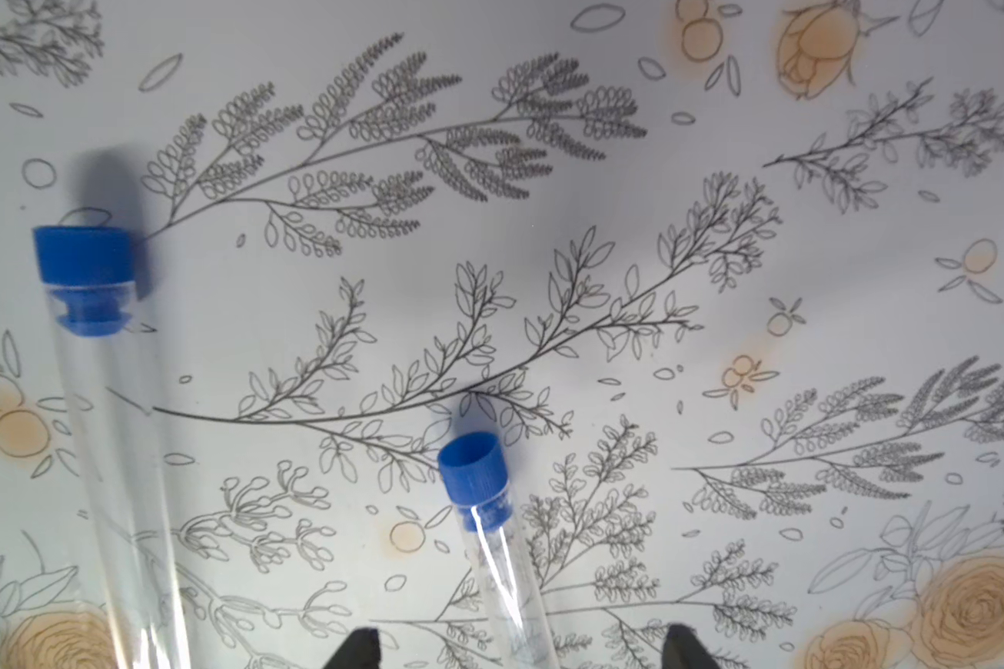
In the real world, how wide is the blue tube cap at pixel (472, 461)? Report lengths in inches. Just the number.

0.6

